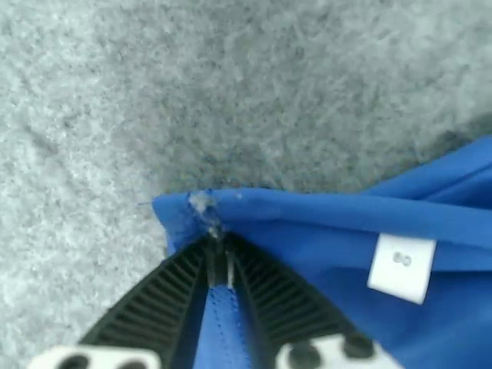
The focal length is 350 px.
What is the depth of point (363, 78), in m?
0.104
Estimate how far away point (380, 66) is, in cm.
10.3
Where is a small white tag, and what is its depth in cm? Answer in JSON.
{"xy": [402, 261], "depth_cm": 10.7}
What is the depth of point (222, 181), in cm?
11.6
